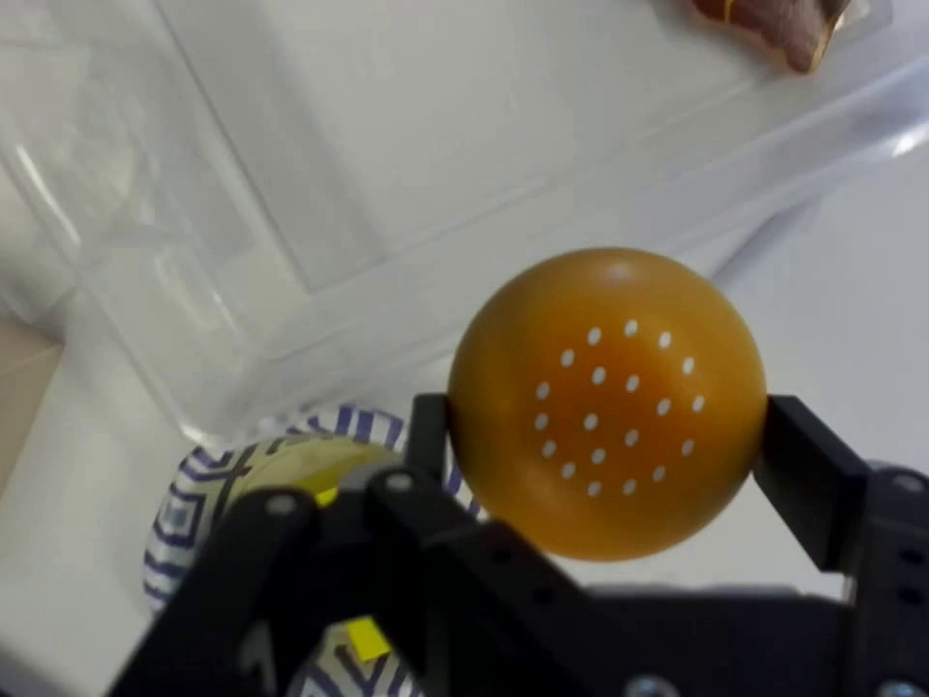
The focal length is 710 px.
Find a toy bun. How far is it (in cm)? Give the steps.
Pixel: (606, 407)
Opposite edges: (590, 249), (626, 559)
Span in the image = √((626 - 590)² + (559 - 249)²) = 312 px
True span ≈ 6.6 cm
Depth = focal length · true span / span in the image = 710 · 6.6 / 312 = 15.0 cm
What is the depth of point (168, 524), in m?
0.291
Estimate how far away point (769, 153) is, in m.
0.308
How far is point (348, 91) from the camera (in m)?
0.292
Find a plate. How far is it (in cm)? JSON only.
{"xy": [174, 529], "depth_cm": 29.3}
